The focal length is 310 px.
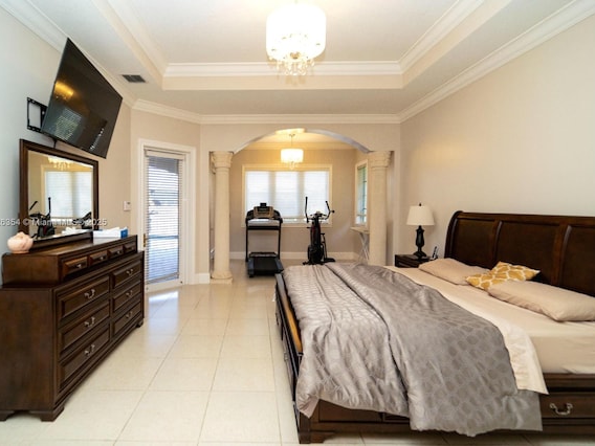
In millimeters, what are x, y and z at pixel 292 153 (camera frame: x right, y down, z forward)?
(-92, -1499, 6593)

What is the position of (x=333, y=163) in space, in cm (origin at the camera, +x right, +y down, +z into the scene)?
(94, -152, 784)

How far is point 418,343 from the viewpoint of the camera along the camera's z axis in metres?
1.62

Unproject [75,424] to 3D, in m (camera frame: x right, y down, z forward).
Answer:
(-1.35, 1.23, 1.93)

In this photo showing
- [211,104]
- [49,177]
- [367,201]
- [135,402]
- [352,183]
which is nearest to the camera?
[135,402]

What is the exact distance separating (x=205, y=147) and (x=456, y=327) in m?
4.74

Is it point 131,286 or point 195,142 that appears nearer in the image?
point 131,286

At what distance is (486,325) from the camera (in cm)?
168

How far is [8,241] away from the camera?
2.07 m

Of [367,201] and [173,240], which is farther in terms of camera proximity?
[367,201]

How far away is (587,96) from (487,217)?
1.22 metres

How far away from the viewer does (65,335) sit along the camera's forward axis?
81.2 inches

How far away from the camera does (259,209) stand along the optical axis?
720 centimetres

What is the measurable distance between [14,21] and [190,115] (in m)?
2.69

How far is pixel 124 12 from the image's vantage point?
2.77 m

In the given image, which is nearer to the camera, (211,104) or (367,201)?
(211,104)

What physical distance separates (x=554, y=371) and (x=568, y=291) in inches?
24.1

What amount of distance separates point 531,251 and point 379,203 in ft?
9.58

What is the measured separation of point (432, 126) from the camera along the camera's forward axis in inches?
165

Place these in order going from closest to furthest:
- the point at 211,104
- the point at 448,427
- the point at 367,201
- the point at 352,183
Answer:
the point at 448,427, the point at 211,104, the point at 367,201, the point at 352,183

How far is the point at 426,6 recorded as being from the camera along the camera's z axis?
2.71 metres

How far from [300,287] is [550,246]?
1.98 metres

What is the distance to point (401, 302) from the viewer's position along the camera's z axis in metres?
2.07
